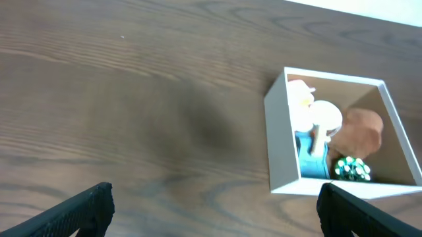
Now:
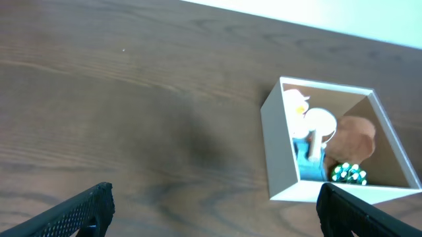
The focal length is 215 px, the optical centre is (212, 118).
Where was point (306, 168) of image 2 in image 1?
[309, 163]
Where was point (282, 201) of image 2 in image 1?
[283, 193]
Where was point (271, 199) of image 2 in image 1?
[272, 192]
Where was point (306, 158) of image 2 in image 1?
[309, 153]
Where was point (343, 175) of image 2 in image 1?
[346, 169]
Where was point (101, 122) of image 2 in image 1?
[101, 113]
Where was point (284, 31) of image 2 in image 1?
[292, 13]
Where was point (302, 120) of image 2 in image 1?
[307, 114]
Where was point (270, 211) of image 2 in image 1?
[270, 204]
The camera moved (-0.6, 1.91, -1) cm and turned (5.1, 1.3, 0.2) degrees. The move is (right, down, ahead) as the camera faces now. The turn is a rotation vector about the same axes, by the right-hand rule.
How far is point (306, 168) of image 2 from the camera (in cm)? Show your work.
Same point in image 1: (309, 163)
Lens distortion: small
With the camera's turn undone = (309, 163) rotated by (-5.1, -1.3, -0.2) degrees = (306, 183)
Disparity in y = 183 − 168 = 15 px
Pixels from centre = 183 − 118 = 65 px
Depth = (focal length × move down − pixels from centre × move ahead) / disparity = (215 × 1.91 − 65 × (-1)) / 15 = (410.65 − (-65)) / 15 = 475.65 / 15 = 31.7 cm
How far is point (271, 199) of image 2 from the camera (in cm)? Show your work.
Same point in image 1: (272, 192)
Lens distortion: small
With the camera's turn undone = (272, 192) rotated by (-5.1, -1.3, -0.2) degrees = (269, 213)
Disparity in y = 213 − 199 = 14 px
Pixels from centre = 213 − 118 = 95 px
Depth = (focal length × move down − pixels from centre × move ahead) / disparity = (215 × 1.91 − 95 × (-1)) / 14 = (410.65 − (-95)) / 14 = 505.65 / 14 = 36.1 cm
